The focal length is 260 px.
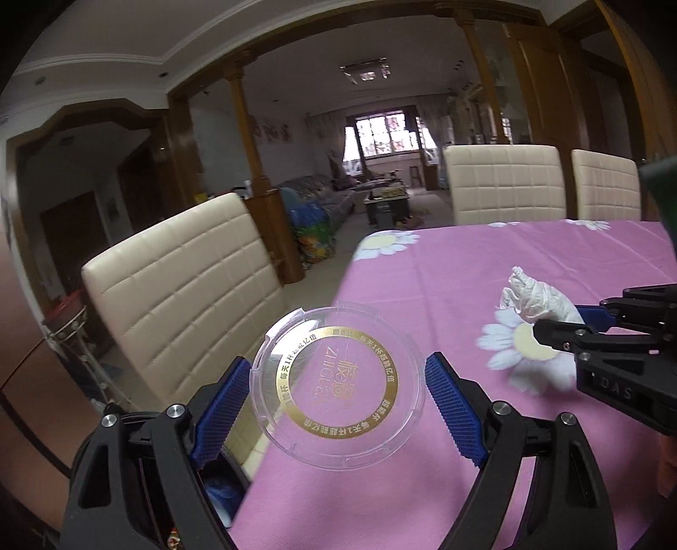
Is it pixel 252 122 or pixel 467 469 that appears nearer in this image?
pixel 467 469

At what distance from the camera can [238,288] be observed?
517 mm

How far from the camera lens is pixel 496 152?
0.570 meters

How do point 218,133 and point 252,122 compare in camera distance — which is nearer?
point 218,133

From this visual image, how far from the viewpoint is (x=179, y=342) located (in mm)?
372

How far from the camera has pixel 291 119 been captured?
4297 mm

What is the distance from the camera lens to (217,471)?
0.667 feet

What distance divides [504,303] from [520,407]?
0.090 meters

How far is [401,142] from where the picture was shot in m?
4.858

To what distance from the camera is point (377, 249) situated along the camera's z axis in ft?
1.776

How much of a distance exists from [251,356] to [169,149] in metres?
2.486

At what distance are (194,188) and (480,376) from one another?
9.076 ft

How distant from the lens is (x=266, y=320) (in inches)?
22.97

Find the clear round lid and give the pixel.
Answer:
(338, 387)

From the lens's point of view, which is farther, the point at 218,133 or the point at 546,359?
the point at 218,133

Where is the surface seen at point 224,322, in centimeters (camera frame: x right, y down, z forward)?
(-22.6, 6.8, 47.8)

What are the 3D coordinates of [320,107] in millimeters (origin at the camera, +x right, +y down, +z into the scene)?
(-371, -3714, 4415)

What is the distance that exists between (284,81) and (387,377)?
14.100 feet
